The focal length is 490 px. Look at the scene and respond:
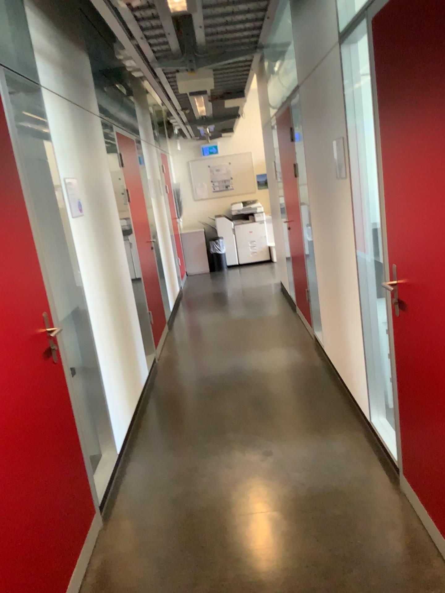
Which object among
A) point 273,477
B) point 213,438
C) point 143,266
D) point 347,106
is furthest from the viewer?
point 143,266

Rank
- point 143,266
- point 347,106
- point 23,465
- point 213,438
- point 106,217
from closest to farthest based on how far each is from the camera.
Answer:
point 23,465, point 347,106, point 213,438, point 106,217, point 143,266

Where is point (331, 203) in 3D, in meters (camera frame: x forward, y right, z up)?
(3.06, 0.69, 0.54)

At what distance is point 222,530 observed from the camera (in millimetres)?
2279

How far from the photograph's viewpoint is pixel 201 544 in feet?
7.26

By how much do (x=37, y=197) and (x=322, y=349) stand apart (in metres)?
2.66

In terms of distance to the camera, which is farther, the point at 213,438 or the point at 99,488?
the point at 213,438

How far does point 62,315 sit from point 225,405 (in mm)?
1510

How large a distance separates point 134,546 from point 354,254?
1.84m

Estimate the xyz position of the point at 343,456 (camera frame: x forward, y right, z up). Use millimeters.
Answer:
(2701, 669, -916)

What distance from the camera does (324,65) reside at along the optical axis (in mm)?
2680

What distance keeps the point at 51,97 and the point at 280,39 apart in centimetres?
150

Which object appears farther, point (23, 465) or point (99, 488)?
point (99, 488)

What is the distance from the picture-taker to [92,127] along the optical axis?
3.32 meters

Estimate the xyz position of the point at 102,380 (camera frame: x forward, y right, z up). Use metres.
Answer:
(2.87, -0.70, -0.53)

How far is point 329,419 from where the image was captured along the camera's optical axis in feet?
10.2

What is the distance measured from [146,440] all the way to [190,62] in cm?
239

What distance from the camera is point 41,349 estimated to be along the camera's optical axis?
1999mm

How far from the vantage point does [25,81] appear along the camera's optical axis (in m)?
2.28

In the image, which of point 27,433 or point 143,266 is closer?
point 27,433

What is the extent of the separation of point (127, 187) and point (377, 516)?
331 cm

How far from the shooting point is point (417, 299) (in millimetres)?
1915

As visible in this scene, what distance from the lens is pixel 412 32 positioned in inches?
60.3
